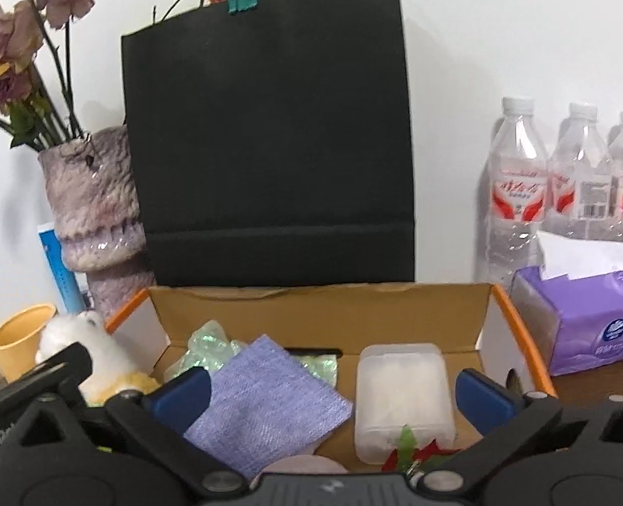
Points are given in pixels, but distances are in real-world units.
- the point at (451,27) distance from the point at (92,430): 0.422 m
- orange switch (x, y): not visible
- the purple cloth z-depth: 0.220 m
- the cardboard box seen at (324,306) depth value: 0.322 m
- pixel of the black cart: black cart not found
